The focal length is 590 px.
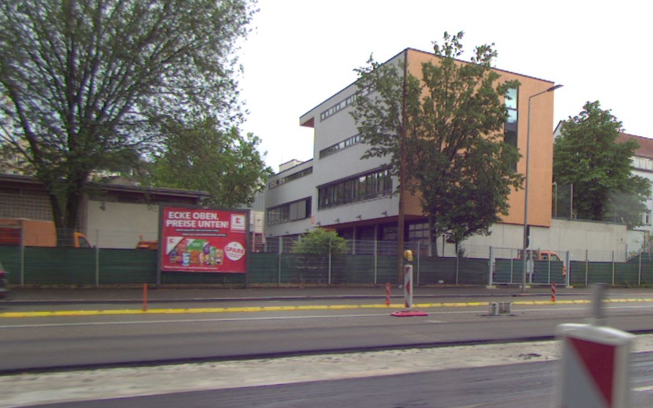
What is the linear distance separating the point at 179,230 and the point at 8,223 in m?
8.32

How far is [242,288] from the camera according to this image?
25.1m

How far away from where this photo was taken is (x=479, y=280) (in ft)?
105

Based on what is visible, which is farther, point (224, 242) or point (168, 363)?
point (224, 242)

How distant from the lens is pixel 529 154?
41.0m

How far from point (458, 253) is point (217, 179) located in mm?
44184

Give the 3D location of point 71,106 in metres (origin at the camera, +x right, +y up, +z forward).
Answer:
(-10.48, 3.80, 26.58)

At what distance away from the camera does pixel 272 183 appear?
70048 mm

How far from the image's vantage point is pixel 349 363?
8.36m

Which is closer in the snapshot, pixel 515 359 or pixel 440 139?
pixel 515 359

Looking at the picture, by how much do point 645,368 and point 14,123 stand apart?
996 inches

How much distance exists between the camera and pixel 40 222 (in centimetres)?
2952

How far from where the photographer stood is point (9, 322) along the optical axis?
40.4ft

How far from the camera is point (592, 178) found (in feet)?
183

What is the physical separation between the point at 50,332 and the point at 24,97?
55.2ft

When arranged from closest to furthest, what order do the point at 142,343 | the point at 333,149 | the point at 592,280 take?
1. the point at 142,343
2. the point at 592,280
3. the point at 333,149

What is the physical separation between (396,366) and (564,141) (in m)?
55.4

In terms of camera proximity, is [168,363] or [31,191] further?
[31,191]

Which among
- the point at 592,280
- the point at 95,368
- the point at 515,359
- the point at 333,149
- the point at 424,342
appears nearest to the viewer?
the point at 95,368

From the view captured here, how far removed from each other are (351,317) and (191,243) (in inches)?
563

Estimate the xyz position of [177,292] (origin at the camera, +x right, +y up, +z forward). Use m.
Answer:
(-5.54, -3.24, 22.93)

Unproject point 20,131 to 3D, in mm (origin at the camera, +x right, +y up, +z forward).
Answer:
(-11892, 2665, 25320)

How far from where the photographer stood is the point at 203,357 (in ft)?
27.9
